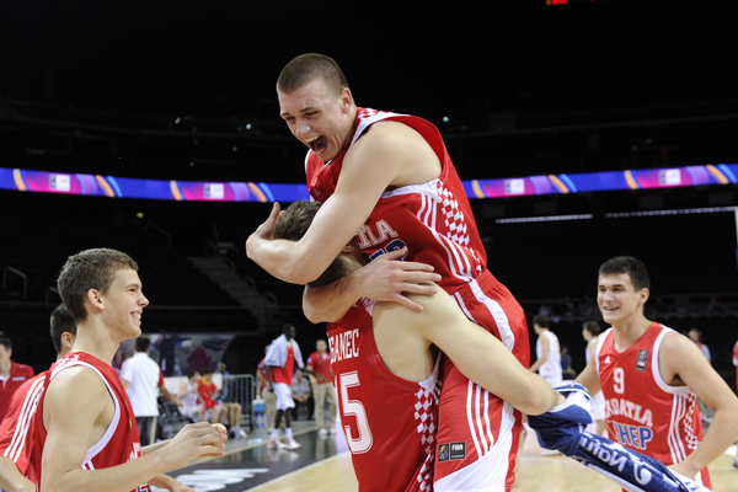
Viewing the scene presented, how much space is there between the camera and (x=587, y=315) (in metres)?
17.2

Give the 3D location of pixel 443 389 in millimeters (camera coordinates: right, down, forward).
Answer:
(236, 454, 2094)

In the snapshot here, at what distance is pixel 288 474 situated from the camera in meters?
7.75

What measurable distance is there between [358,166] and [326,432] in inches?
422

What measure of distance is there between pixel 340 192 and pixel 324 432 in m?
10.7

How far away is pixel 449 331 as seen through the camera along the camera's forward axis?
201 centimetres

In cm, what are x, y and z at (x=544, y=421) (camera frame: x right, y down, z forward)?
(55, 55, 207)

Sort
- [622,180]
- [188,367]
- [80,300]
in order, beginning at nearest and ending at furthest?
1. [80,300]
2. [188,367]
3. [622,180]

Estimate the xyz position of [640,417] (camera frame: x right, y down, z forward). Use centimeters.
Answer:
(135, 85, 328)

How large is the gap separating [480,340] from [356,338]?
43 centimetres

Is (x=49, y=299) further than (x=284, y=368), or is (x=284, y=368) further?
(x=49, y=299)

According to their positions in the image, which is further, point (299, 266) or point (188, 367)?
point (188, 367)

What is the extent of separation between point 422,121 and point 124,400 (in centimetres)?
147

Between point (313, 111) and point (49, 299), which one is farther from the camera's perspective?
point (49, 299)

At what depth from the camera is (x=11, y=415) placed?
383 centimetres

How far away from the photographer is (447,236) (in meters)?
2.26

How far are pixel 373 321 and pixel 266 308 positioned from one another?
17059 millimetres

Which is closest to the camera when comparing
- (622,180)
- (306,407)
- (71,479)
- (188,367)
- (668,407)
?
(71,479)

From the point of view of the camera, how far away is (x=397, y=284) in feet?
6.73

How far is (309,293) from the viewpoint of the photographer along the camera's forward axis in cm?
238

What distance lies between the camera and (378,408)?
83.7 inches

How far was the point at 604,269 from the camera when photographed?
359 cm

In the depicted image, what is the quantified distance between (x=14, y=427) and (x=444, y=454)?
2.66m
